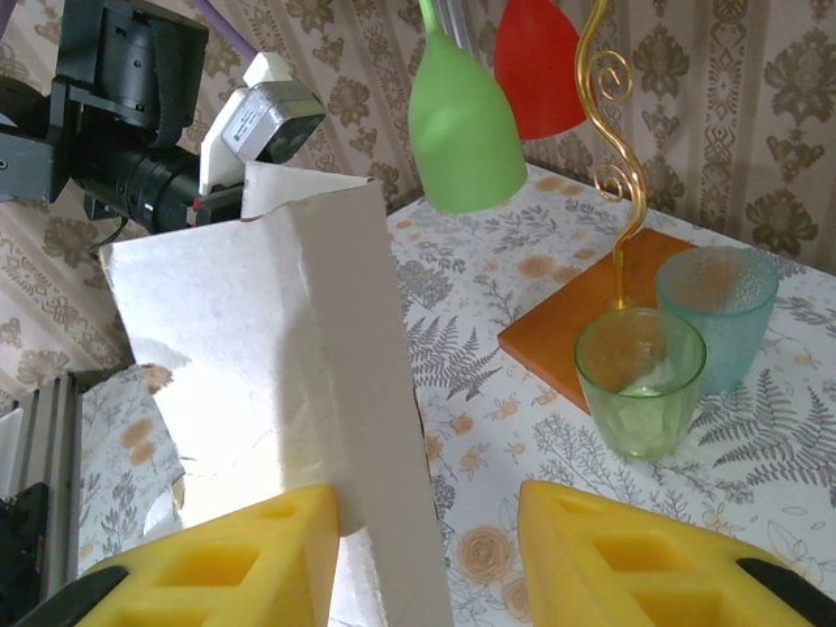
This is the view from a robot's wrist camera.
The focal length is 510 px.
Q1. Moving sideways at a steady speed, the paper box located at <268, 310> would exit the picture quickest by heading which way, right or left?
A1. Left

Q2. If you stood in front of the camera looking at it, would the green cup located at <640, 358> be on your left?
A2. Yes

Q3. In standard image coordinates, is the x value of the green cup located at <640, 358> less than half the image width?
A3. No

